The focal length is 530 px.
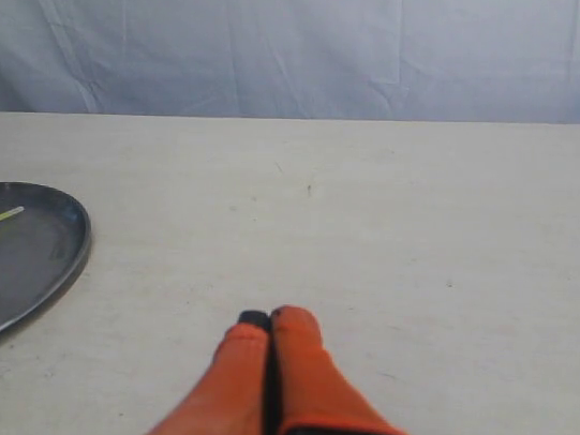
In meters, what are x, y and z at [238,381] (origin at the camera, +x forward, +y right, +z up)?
(0.084, -0.008, -0.026)

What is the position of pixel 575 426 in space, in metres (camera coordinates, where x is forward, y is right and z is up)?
(0.301, 0.157, -0.115)

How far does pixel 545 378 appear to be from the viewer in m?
0.328

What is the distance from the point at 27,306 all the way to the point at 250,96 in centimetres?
49.4

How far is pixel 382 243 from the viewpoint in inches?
17.74

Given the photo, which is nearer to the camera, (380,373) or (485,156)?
(380,373)

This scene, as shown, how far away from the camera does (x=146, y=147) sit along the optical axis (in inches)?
25.17

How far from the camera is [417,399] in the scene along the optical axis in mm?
319

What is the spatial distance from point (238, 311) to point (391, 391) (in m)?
0.124

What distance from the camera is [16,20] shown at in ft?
2.641

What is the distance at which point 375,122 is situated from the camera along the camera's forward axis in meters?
0.668

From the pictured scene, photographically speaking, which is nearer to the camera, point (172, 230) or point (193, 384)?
point (193, 384)

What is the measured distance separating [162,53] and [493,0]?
45.8 cm

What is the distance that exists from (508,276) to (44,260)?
0.376 metres

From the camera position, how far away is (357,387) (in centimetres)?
32.8

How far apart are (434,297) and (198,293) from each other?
0.581ft

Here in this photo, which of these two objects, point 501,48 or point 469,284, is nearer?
point 469,284

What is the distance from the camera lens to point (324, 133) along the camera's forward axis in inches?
25.53

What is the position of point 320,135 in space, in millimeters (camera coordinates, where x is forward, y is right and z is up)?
(643, 37, 100)

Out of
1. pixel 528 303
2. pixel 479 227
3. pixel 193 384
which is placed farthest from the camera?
pixel 479 227

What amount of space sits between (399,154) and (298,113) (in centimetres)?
25.0

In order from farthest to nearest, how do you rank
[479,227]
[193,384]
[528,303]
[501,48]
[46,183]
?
[501,48], [46,183], [479,227], [528,303], [193,384]

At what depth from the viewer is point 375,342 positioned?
35.8 cm
